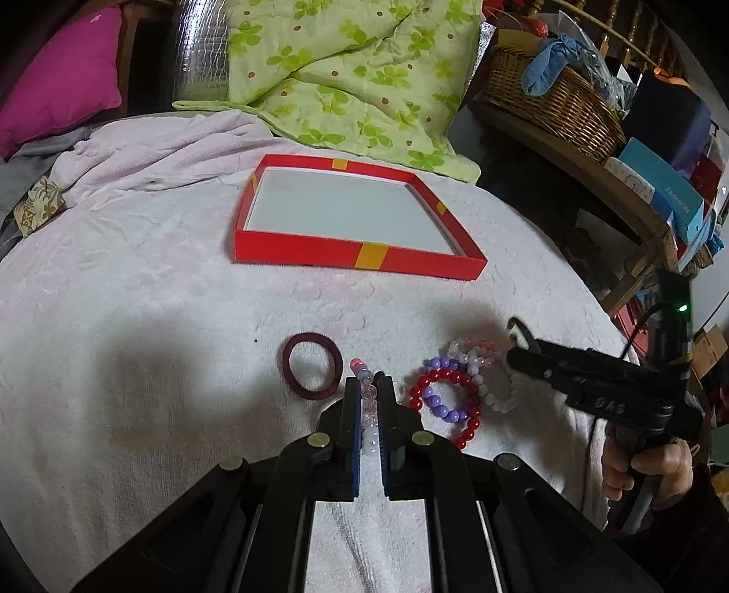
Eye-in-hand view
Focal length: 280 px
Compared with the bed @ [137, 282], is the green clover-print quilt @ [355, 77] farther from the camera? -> yes
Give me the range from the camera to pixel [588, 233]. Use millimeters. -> It's about 677 mm away.
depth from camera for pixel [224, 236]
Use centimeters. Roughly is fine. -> I'd say 26 cm.
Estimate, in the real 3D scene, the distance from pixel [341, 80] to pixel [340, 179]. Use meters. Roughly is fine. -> ~0.46 m
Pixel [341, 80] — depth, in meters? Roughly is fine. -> Roughly 0.56 m from the viewpoint.
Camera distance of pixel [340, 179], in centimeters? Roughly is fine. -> Roughly 39 cm from the viewpoint.
